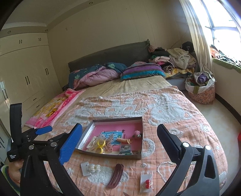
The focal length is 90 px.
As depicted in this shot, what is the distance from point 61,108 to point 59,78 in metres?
2.338

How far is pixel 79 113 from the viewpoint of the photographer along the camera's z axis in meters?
0.719

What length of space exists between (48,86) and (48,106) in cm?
152.1

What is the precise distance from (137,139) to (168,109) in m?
0.284

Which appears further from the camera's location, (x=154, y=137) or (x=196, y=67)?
(x=196, y=67)

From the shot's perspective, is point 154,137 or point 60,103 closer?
point 154,137

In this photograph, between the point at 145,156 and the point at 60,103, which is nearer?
the point at 145,156

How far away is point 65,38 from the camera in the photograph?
77.84 inches

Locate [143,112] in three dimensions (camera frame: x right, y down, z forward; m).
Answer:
(0.147, 0.082, 0.561)

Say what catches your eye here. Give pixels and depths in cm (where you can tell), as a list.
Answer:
- box (117, 120): 51.2 cm
- laundry bag (200, 89)
- card (146, 183)

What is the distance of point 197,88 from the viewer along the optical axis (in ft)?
3.324

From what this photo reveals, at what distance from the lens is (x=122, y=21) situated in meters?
1.722

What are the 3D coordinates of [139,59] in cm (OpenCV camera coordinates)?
(42.9, -87.8, 191.8)

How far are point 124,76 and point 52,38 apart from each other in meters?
2.888

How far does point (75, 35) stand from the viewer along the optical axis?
76.76 inches

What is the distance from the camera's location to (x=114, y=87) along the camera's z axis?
3.702 ft

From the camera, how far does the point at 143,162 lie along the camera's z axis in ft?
0.907

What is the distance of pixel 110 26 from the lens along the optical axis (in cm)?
181.8
